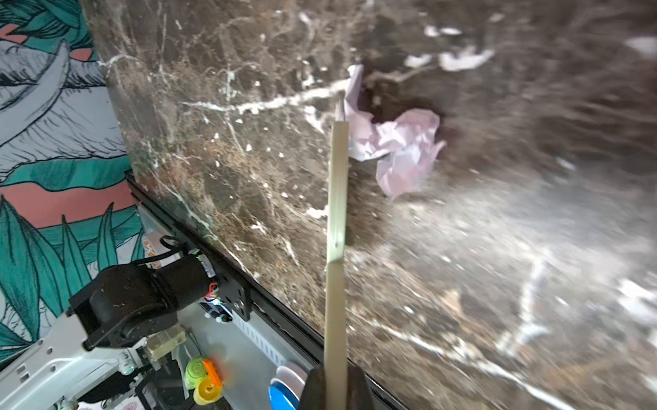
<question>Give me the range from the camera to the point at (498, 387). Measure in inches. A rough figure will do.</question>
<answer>7 in</answer>
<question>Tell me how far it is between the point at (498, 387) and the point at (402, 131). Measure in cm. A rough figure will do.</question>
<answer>16 cm</answer>
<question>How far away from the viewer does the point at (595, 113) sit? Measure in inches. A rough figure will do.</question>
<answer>4 in</answer>
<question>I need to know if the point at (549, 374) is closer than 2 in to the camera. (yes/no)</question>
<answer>no</answer>
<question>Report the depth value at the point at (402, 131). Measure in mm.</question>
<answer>152 mm</answer>
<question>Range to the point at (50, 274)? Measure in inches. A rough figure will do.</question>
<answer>21 in</answer>
